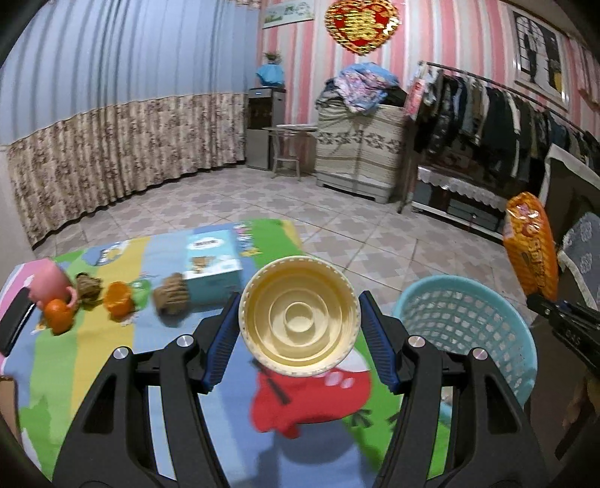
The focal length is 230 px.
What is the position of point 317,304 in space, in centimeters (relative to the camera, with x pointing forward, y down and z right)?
(11.0, 3.2, 0.8)

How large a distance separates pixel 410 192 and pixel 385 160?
0.458 m

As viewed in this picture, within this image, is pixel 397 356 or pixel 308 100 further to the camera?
pixel 308 100

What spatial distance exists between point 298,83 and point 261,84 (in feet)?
1.535

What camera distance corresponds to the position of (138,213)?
1579 mm

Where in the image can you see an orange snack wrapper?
(531,248)

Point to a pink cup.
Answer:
(53, 282)

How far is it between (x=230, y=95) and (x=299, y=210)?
1.854 meters

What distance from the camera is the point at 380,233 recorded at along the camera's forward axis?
1490 millimetres

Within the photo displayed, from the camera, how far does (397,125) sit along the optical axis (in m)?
1.601

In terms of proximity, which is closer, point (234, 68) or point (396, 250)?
point (396, 250)

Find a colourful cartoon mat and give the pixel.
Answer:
[90,350]

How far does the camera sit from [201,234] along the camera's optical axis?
1.083 feet

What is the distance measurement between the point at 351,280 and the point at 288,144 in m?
1.956

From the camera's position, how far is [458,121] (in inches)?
49.13

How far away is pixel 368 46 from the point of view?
1.707 metres

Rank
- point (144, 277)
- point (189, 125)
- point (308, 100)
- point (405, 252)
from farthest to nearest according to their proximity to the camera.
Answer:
point (308, 100) → point (189, 125) → point (405, 252) → point (144, 277)

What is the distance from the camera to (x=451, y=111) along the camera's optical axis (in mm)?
1255

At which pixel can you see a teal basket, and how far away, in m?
(469, 327), 0.310 m

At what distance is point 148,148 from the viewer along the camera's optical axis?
6.077ft

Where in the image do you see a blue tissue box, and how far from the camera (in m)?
(212, 263), 0.273 m

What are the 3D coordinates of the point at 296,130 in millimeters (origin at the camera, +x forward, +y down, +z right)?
(2103, -1068, -36)

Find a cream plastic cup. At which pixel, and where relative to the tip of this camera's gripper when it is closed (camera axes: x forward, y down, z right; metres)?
[300,315], offset (-0.022, 0.002, 0.001)
